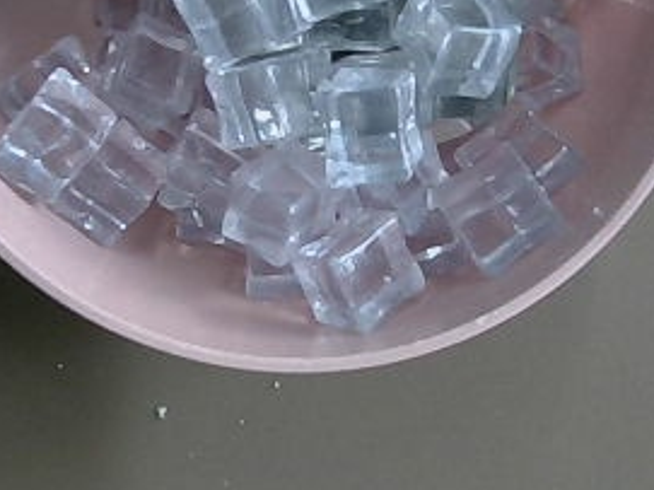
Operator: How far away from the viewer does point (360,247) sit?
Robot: roughly 27.5 cm
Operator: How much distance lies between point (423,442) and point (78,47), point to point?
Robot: roughly 16.3 cm
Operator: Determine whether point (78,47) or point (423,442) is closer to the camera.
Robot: point (78,47)
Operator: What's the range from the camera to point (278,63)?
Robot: roughly 26.7 cm
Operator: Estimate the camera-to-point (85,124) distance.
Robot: roughly 28.7 cm
